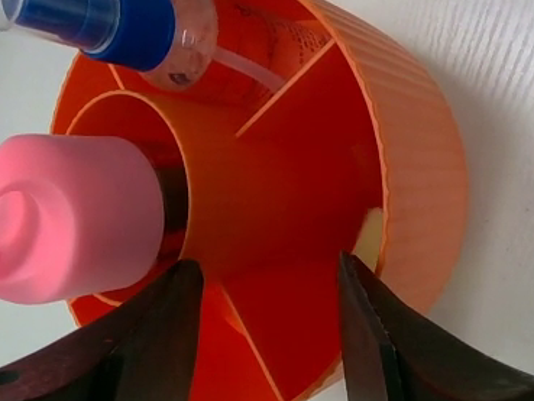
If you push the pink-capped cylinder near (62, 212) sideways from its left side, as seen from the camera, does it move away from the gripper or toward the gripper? Toward the gripper.
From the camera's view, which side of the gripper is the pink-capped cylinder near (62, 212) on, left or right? Left.
